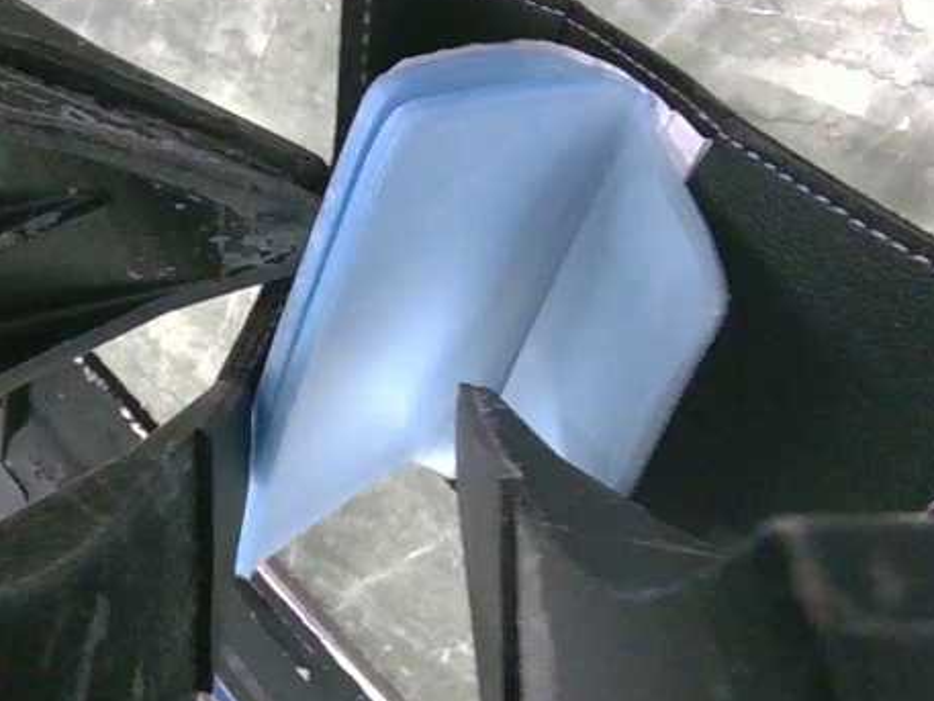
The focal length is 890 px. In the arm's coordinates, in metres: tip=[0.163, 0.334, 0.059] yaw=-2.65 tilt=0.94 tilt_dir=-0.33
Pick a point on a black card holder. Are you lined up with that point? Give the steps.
Black card holder: at (892, 372)
Going straight down, the gripper lands at: (353, 403)
Offset right in the picture ≈ 0.070 m
Offset up in the picture ≈ 0.012 m
Picture right, in the arm's axes = (cos(yaw), sin(yaw)) = (cos(-2.65), sin(-2.65)) = (-0.882, -0.472)
Picture up, in the arm's axes = (-sin(yaw), cos(yaw)) = (0.472, -0.882)
Move = offset right × picture right + offset up × picture up = 0.070 × (-0.882, -0.472) + 0.012 × (0.472, -0.882) = (-0.056, -0.044) m
Goal = tip + move = (0.163, 0.334) + (-0.056, -0.044) = (0.107, 0.290) m
Length of the move = √((-0.056)² + (-0.044)²) = 0.071 m
Lined up (within 0.02 m)? 0.071 ≥ 0.02, so no
